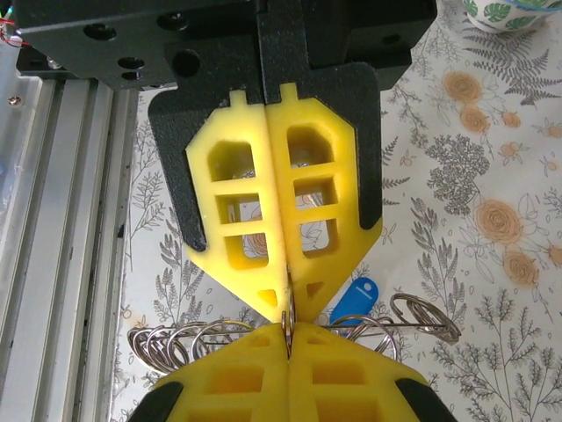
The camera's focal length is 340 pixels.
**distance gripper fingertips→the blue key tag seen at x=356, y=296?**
16.8 centimetres.

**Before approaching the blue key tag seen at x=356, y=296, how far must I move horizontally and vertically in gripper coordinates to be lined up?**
Right 5.3 centimetres, down 9.1 centimetres.

